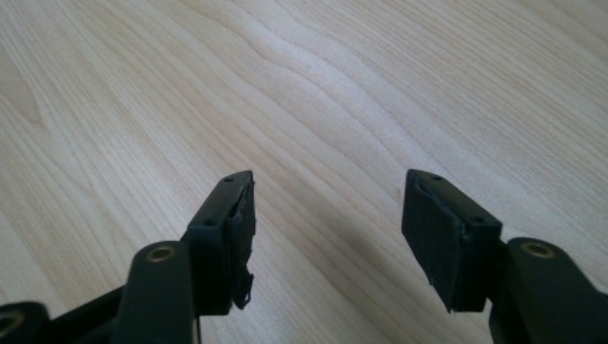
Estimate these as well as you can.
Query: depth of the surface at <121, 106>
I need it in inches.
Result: The depth of the surface at <121, 106> is 6.2 in.
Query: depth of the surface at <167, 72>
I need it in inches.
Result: The depth of the surface at <167, 72> is 6.3 in.
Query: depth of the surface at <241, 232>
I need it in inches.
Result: The depth of the surface at <241, 232> is 3.2 in.
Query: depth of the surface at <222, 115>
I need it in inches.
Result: The depth of the surface at <222, 115> is 6.0 in.
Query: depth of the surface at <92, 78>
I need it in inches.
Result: The depth of the surface at <92, 78> is 6.4 in.
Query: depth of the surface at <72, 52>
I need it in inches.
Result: The depth of the surface at <72, 52> is 6.7 in.
